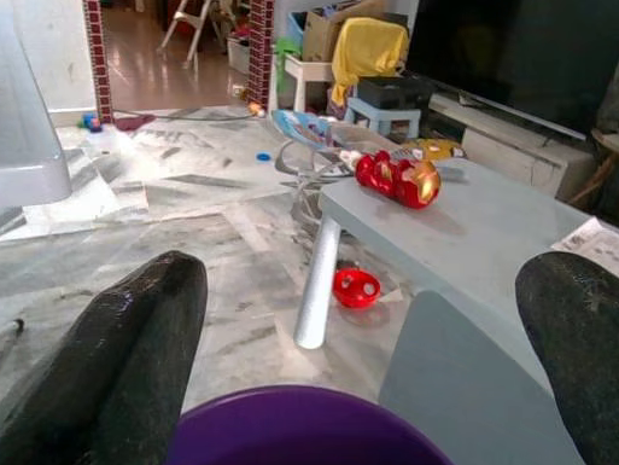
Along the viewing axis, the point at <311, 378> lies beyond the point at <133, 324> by 1.15 m.
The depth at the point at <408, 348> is 0.54 m.
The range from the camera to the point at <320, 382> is 1.21 m.
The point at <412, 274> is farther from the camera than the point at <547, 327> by 0.80 m.
